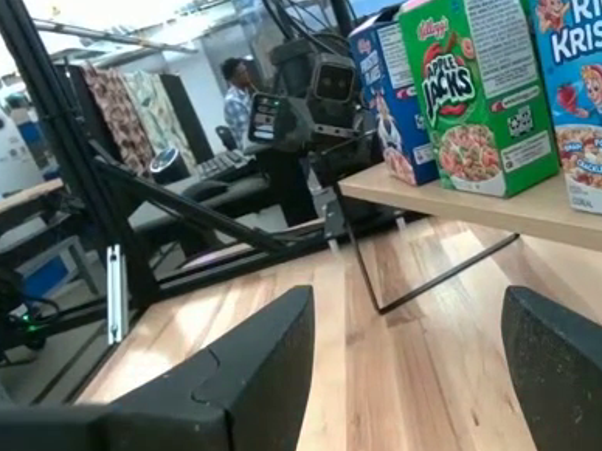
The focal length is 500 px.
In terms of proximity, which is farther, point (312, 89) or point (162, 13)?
point (162, 13)

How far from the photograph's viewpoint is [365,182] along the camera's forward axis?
48.0 centimetres

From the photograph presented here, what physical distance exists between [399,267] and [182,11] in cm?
457.8

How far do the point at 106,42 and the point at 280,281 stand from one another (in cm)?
457.5

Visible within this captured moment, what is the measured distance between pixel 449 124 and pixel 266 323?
0.889 feet

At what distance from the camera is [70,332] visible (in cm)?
89.3

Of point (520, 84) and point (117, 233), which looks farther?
point (117, 233)

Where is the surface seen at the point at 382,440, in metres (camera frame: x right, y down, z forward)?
(0.056, 0.146, 0.339)

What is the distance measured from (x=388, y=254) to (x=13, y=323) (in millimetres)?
668

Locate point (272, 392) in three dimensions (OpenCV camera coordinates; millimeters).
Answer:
(-4, 25, 75)

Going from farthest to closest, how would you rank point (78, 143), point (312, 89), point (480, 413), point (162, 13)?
point (162, 13) → point (78, 143) → point (312, 89) → point (480, 413)

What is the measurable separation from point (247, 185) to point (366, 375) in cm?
92.8

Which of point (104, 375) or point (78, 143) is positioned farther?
point (78, 143)

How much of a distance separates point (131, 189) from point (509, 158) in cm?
68.4

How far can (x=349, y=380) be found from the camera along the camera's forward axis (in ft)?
1.384

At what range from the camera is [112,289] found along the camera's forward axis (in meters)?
0.788

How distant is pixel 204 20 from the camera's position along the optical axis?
4.620 metres

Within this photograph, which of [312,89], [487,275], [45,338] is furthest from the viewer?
[45,338]

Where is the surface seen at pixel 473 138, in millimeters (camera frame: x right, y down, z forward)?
(108, -54, 303)

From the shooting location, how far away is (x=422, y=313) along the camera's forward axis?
0.473m

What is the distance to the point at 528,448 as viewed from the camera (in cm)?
28.7

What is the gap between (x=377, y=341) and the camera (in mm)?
458

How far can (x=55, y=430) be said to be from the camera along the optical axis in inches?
1.48
